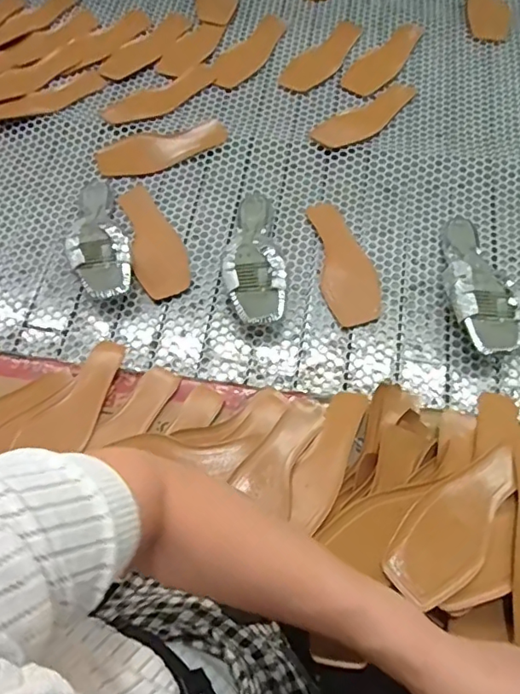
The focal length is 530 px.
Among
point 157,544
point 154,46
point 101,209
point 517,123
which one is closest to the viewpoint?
point 157,544

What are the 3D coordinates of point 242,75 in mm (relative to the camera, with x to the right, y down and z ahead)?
(-31, -480, 930)

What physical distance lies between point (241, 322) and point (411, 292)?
0.793 feet

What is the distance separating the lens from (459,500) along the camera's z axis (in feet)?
1.728

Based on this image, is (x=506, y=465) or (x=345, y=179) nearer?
(x=506, y=465)

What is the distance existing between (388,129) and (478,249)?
26.6 cm

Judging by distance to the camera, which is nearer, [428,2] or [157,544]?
[157,544]

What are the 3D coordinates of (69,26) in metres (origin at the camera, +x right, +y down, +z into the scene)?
(-0.356, -0.600, 0.983)

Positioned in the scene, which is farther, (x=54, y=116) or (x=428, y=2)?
(x=428, y=2)

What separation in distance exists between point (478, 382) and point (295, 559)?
0.445 m

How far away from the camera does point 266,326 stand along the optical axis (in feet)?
2.356

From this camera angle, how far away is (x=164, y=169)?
843 millimetres

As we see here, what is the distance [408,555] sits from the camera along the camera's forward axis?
1.650 ft

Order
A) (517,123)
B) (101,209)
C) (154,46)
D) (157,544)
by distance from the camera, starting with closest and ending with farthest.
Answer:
(157,544), (101,209), (517,123), (154,46)

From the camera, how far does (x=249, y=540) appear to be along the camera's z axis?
33.0 centimetres

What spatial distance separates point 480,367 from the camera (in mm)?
687

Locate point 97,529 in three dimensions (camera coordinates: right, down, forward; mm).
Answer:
(-76, 85, 246)

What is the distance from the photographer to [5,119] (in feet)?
2.959

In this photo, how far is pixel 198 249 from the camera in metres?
0.787

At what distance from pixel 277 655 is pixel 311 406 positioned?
28.7 centimetres

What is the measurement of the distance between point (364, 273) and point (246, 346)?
0.203 m

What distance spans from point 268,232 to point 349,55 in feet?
1.353

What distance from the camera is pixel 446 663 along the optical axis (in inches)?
12.40
